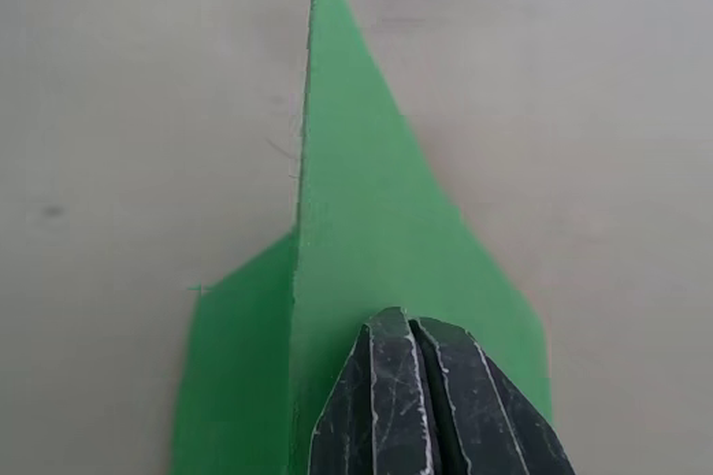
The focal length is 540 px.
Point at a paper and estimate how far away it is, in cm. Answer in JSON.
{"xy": [381, 241], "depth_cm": 12.2}
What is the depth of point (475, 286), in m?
0.133
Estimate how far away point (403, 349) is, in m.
0.076
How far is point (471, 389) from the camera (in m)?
0.069
